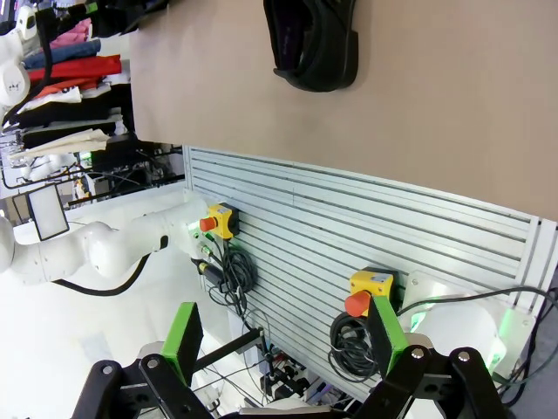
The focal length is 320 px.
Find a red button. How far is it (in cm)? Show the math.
Location: (357, 303)
Edges: (357, 291), (357, 316)
Size in pixels = 316 - 291 = 25 px
Physical size ~ 4.2 cm
Depth = focal length * physical size / size in pixels = 320 * 4.2 / 25 = 53.8 cm
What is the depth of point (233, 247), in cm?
93.0
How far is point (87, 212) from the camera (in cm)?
148.7
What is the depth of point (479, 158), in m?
0.274
